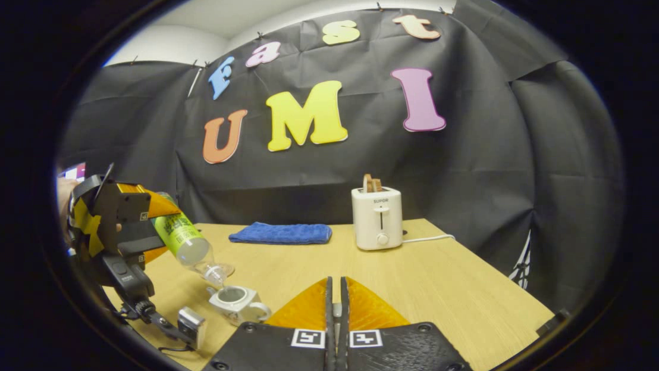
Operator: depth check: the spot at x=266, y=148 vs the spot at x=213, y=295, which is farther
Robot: spot at x=266, y=148
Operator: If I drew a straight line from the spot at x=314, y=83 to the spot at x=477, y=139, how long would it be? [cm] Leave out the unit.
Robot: 71.5
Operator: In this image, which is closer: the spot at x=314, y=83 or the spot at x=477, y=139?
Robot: spot at x=477, y=139
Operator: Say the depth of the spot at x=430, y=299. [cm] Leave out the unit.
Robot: 21.0
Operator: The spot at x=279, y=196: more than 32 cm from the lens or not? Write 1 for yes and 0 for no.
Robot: 1
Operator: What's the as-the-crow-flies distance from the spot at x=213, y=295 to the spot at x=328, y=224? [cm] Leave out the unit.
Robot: 57.5
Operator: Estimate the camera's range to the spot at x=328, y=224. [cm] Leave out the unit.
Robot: 73.4
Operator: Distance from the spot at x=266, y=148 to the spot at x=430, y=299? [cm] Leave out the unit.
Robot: 81.9
